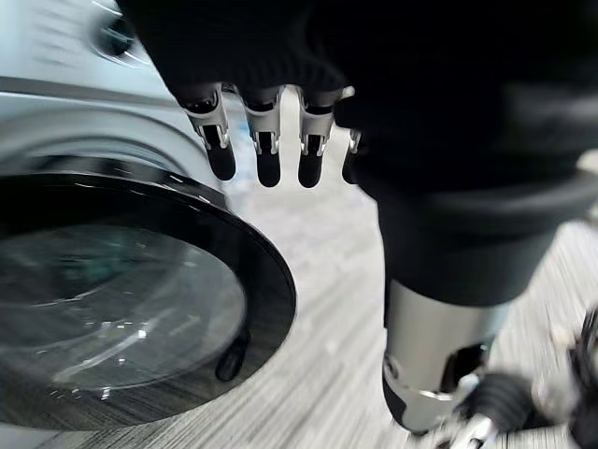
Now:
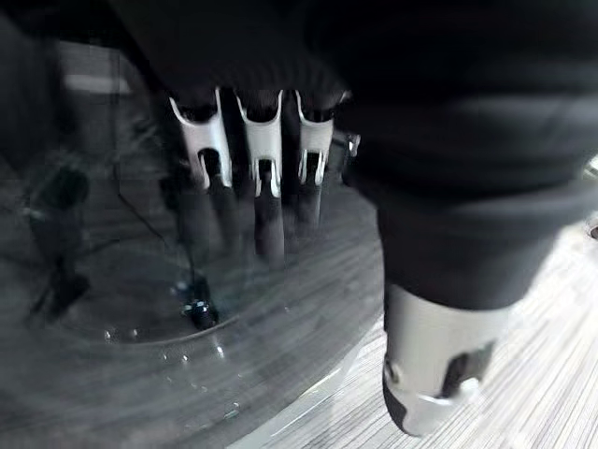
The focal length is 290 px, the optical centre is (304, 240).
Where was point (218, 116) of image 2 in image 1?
on the gripper
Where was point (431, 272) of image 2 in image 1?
on the gripper
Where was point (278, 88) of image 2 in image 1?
on the gripper
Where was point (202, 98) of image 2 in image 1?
on the gripper
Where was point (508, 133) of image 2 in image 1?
on the gripper
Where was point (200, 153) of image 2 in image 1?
on the gripper
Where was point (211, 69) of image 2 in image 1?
on the gripper
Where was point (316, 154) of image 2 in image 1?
on the gripper
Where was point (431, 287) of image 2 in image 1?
on the gripper
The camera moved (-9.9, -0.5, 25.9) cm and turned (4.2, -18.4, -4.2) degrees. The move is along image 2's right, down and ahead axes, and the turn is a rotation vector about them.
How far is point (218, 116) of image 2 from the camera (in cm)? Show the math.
In image 1: it moves with the camera, so can't triangulate
Depth by eye ≈ 10.3 cm
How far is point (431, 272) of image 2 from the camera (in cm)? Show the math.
In image 1: it moves with the camera, so can't triangulate
Depth by eye ≈ 6.9 cm
